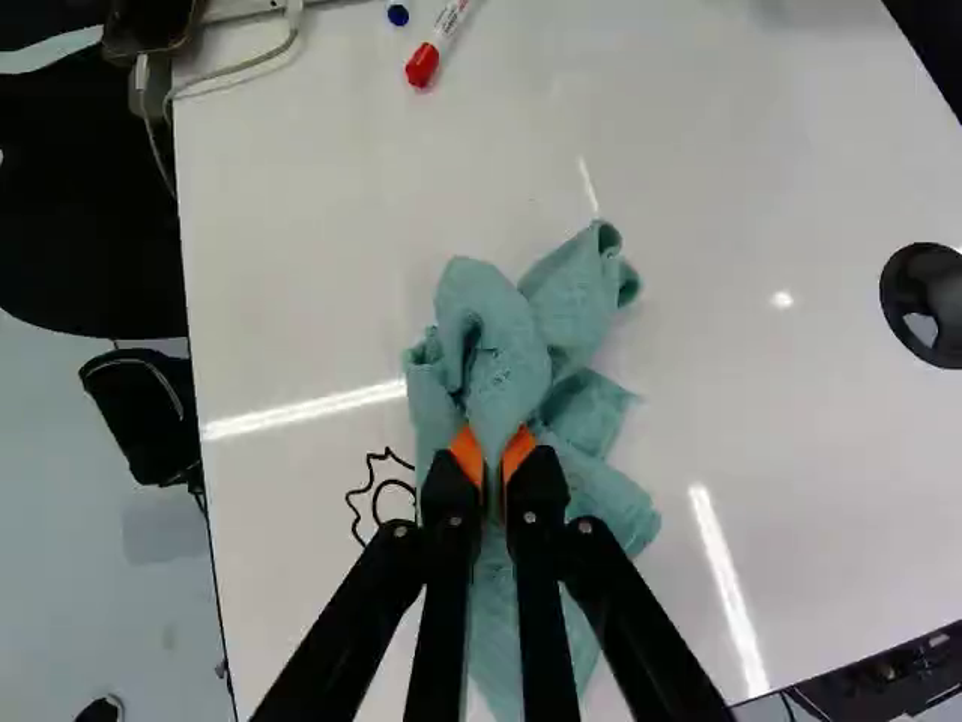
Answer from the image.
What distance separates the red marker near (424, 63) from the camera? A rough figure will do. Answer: I'd say 26 centimeters.
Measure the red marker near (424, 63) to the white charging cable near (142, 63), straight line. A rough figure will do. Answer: Approximately 22 centimeters.
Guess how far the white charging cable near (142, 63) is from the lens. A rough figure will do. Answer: About 26 centimeters.
